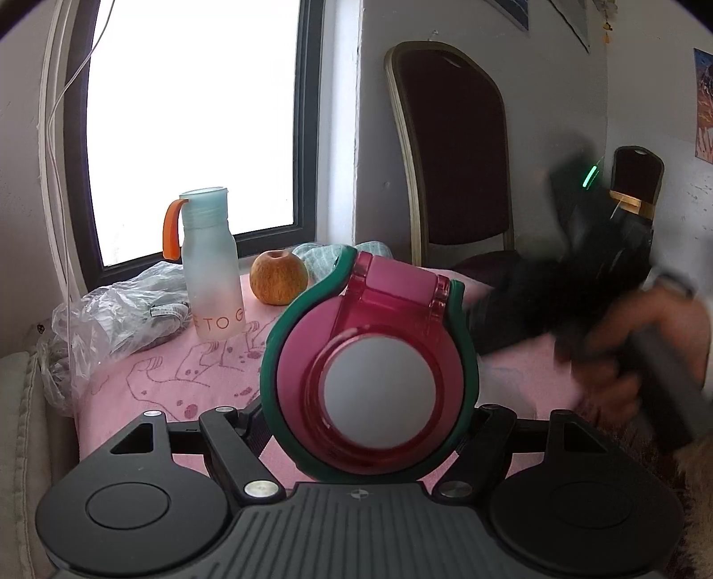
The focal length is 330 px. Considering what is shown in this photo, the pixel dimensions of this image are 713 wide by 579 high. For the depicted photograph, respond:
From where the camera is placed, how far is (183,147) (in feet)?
1.56

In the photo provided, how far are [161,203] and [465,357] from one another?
0.59m

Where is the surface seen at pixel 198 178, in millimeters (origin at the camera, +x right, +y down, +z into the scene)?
(-298, -242, 520)

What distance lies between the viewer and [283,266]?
1.370ft

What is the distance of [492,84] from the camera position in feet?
2.09

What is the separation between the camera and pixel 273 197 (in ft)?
2.08

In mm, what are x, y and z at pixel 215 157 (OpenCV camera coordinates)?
(-270, -284, 524)

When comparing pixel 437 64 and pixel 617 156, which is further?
pixel 617 156

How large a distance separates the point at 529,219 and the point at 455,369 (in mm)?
1171

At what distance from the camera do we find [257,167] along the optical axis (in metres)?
0.59

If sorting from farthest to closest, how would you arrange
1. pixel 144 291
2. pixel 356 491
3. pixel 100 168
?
pixel 100 168 → pixel 144 291 → pixel 356 491

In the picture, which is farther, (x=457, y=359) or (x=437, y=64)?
(x=437, y=64)

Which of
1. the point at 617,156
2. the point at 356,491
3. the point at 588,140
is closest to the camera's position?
the point at 356,491

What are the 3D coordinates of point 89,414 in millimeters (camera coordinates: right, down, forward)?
(-266, 102, 231)

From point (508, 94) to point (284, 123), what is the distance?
64.6 cm

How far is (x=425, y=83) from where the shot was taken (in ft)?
1.69

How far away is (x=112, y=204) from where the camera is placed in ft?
1.41

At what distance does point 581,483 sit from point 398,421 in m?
0.05

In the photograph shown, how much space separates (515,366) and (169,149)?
2.049 feet

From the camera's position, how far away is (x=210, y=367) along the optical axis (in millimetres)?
310

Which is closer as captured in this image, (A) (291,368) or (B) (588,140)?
(A) (291,368)

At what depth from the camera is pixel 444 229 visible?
0.61 m

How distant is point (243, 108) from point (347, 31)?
25.0 centimetres
